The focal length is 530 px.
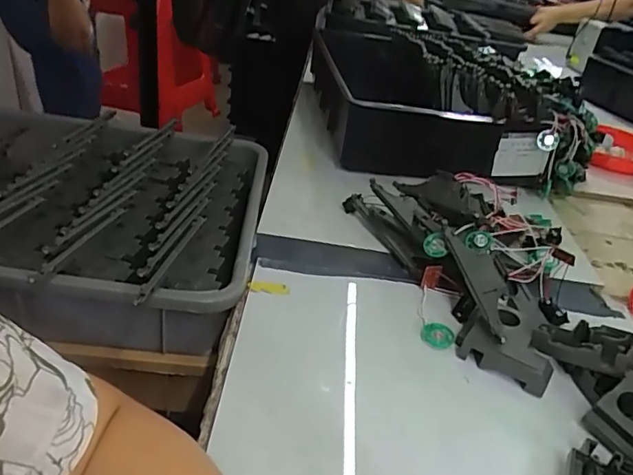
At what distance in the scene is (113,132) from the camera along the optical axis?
0.731 meters

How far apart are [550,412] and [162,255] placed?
365 mm

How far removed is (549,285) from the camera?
0.603m

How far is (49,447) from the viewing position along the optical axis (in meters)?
0.272

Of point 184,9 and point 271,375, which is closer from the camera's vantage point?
point 271,375

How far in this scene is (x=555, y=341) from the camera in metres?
0.466

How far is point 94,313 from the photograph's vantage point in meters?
0.479

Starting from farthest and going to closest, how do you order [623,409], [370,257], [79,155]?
[79,155] → [370,257] → [623,409]

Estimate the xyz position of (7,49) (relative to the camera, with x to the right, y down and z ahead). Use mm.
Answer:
(-1064, -649, 1820)

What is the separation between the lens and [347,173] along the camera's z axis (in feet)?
2.529

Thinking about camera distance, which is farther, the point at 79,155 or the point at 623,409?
the point at 79,155

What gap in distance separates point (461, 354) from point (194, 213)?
307 mm

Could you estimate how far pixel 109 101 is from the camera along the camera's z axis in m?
2.202

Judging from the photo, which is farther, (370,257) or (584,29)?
(584,29)

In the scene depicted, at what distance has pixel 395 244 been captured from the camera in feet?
1.961

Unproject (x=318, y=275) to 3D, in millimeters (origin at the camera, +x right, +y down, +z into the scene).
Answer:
(2, 39, 552)

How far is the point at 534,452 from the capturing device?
0.393m

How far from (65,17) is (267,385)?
1157 mm

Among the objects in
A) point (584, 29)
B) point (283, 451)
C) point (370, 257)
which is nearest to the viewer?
point (283, 451)

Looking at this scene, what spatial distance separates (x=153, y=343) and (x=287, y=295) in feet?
0.452

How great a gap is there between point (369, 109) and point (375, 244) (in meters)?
0.209

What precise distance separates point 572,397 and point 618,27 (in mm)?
1660

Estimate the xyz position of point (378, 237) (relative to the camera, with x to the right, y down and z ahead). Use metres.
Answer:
(0.073, 0.000, 0.621)
